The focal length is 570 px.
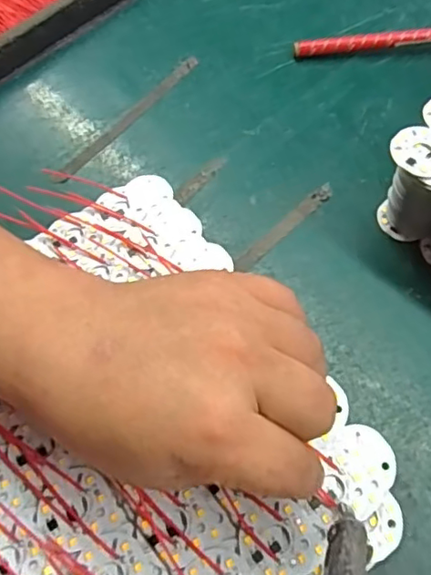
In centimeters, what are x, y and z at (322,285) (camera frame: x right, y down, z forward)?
(6.0, -0.3, 31.8)

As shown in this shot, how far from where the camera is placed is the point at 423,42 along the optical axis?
1.273ft

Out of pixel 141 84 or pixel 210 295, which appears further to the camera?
pixel 141 84

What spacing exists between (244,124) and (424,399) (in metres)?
0.202

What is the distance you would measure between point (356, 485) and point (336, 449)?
16 mm

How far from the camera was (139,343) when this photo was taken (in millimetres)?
218

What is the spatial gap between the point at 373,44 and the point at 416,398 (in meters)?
0.253

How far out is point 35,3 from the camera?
43.2cm

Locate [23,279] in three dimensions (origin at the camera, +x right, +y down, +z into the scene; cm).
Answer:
(-7.7, -0.6, 24.0)

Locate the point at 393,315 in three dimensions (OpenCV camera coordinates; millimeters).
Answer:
(96, 13, 309)

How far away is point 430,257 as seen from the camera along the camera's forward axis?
32.1cm

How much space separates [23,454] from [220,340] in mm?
124

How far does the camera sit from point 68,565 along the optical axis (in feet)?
0.867

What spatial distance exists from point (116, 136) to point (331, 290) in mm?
178

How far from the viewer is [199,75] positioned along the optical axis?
15.70 inches

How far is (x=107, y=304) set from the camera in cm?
23.3

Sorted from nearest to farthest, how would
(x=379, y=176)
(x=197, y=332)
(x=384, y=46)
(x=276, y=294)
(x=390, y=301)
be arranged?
(x=197, y=332)
(x=276, y=294)
(x=390, y=301)
(x=379, y=176)
(x=384, y=46)

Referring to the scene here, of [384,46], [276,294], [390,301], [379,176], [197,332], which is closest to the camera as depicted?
[197,332]

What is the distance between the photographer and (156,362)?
0.697 feet

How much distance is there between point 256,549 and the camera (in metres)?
0.261

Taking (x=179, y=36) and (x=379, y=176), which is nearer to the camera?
(x=379, y=176)

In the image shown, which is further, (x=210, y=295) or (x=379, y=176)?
(x=379, y=176)

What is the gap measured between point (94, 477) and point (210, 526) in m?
0.056
